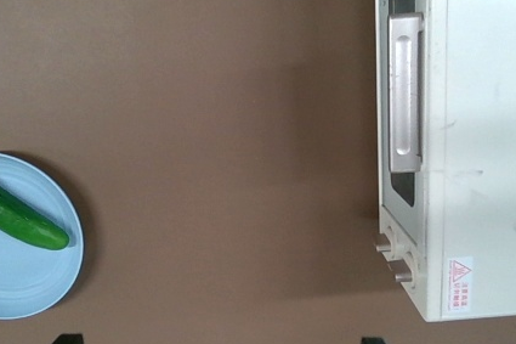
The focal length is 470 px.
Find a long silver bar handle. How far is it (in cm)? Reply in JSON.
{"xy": [404, 27], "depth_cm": 38.1}
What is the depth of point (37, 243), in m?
0.581
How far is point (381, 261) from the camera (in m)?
0.641
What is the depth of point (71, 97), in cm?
57.2
